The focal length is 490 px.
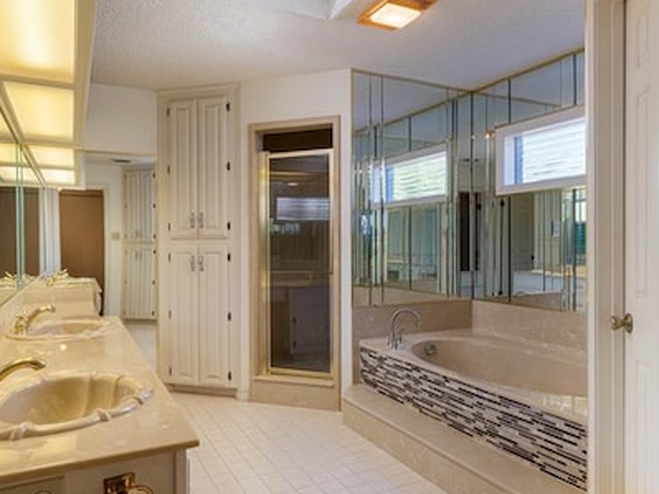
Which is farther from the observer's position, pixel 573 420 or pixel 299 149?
pixel 299 149

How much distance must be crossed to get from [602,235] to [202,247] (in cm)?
321

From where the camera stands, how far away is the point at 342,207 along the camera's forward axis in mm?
3806

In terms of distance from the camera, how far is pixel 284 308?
4.23 metres

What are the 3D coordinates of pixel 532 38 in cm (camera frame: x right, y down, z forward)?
(130, -133, 306)

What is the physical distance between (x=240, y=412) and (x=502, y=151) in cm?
290

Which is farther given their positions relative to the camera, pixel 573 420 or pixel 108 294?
pixel 108 294

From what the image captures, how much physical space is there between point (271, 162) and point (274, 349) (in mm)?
1576

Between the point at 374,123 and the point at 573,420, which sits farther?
the point at 374,123

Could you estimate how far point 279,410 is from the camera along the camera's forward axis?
3826mm

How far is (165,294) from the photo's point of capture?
4.28 metres

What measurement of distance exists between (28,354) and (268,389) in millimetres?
2145

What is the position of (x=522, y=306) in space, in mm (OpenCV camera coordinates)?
(1479, 454, 3667)

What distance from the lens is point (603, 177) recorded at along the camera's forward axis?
70.2 inches

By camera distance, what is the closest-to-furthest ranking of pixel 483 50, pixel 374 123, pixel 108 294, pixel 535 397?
pixel 535 397
pixel 483 50
pixel 374 123
pixel 108 294

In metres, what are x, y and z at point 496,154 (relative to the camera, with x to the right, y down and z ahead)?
(1.36, -0.75, 3.91)

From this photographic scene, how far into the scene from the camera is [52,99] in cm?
251

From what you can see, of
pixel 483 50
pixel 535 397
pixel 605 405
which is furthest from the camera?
pixel 483 50

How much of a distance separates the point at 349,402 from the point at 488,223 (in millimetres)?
1851

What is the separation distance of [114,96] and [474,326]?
3.59 meters

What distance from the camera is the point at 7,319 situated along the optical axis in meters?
2.39

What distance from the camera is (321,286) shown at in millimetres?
4116

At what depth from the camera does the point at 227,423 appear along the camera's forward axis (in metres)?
3.54
